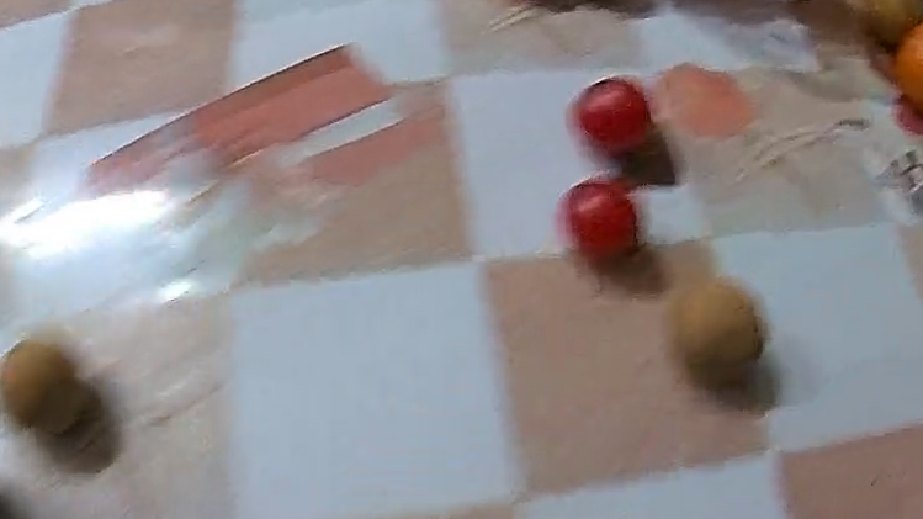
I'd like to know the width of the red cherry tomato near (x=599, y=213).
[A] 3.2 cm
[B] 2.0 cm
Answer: B
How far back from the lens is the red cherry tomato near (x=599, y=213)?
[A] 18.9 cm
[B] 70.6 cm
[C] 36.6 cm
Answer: A
